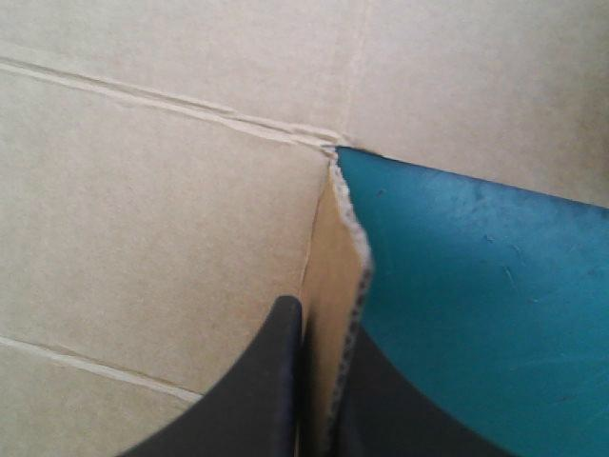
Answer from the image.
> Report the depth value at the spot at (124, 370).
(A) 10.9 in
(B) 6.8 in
B
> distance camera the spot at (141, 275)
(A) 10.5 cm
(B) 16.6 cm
B
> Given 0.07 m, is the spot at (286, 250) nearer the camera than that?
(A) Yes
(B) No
B
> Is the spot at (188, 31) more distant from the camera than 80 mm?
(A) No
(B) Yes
B
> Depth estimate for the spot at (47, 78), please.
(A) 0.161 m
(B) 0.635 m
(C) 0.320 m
A
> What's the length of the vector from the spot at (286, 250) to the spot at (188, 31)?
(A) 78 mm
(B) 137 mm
A
